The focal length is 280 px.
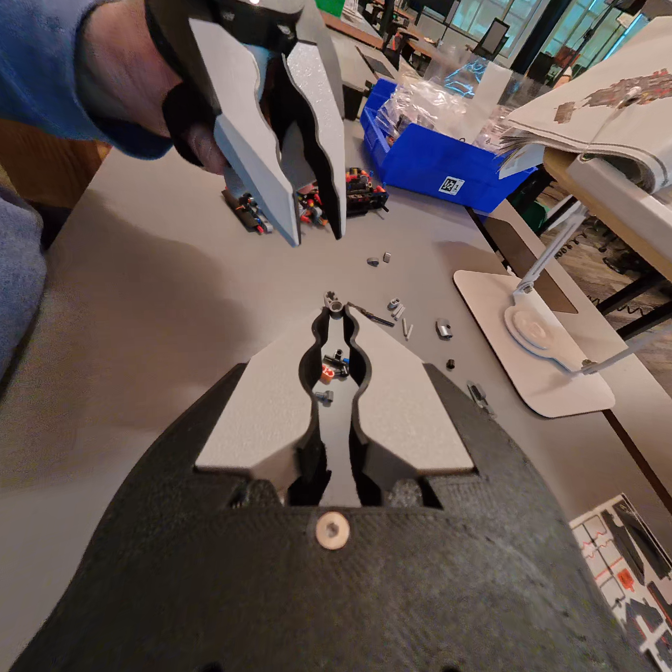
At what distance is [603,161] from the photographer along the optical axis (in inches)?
10.67

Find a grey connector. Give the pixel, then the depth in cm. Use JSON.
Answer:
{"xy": [334, 302], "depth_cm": 14.9}

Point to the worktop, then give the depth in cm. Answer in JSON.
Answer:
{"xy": [182, 327], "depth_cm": 23.7}

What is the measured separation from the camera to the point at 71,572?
142 mm

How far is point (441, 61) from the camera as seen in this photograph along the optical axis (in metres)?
0.404

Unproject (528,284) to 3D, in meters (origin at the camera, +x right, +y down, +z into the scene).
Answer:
(0.280, -0.075, 0.410)

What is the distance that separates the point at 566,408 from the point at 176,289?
0.432m

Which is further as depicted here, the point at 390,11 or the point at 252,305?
the point at 390,11

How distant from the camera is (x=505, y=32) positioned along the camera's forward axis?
3.866m

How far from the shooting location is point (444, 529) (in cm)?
5.0

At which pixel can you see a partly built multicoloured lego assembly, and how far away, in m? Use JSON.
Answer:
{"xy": [360, 193], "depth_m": 0.419}

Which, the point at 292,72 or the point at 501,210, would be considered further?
the point at 501,210

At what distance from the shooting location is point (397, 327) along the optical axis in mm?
318

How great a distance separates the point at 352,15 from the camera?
161.7 cm

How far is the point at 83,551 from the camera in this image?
0.147 meters

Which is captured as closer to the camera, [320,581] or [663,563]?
[320,581]

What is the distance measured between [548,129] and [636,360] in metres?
0.379

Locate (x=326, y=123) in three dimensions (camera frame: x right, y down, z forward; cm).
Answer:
(-0.5, -11.9, 15.8)

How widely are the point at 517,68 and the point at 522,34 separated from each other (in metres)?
6.551

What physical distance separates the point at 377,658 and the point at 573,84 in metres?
0.563
